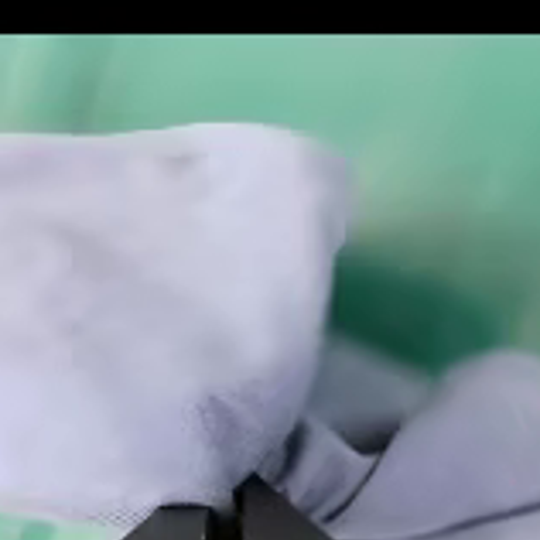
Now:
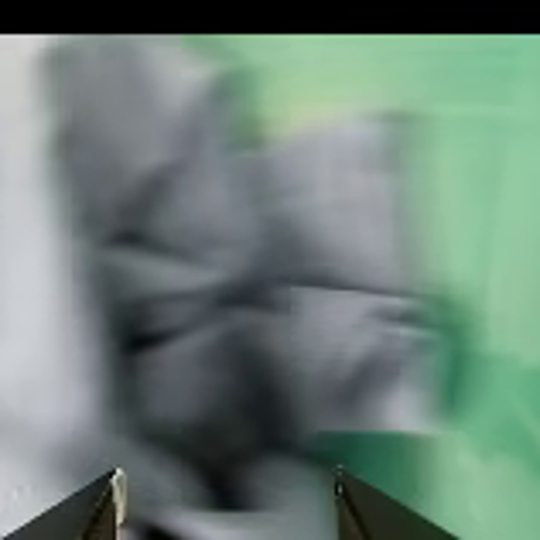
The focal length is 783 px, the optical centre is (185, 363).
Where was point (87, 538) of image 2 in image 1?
on the gripper
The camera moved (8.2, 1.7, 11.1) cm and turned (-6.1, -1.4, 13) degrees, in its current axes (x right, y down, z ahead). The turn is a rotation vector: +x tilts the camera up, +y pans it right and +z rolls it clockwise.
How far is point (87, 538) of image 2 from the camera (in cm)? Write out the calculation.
Same point in image 1: it moves with the camera, so can't triangulate
Depth by eye ≈ 16.3 cm
